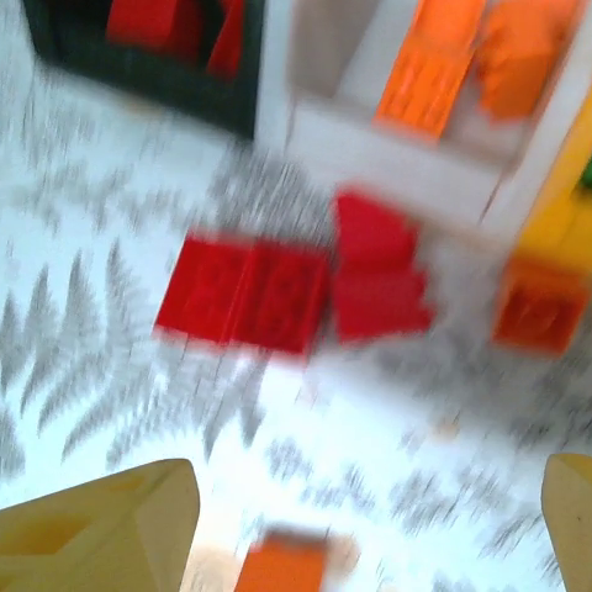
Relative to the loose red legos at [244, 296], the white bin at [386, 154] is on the right in the image.
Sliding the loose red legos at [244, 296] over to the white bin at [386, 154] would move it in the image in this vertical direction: up.
